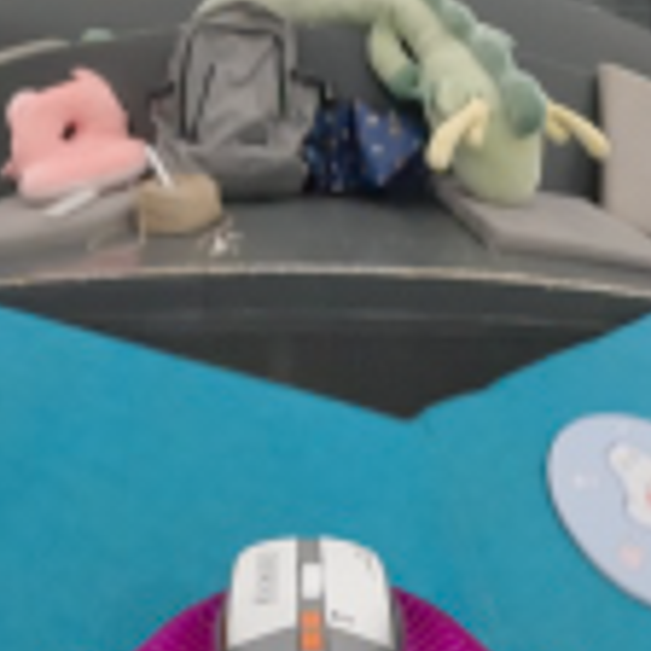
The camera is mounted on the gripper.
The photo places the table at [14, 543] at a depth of 23.6 cm.
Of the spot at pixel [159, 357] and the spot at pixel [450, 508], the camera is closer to the spot at pixel [450, 508].
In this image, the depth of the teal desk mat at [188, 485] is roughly 29.6 cm.
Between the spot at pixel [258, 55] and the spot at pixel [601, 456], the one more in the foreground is the spot at pixel [601, 456].
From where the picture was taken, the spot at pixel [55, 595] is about 21.0 cm away.
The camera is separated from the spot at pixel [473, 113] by 82.5 cm.
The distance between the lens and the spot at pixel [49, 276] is 63.5 cm.
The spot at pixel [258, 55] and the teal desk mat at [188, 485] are 92.8 cm apart.
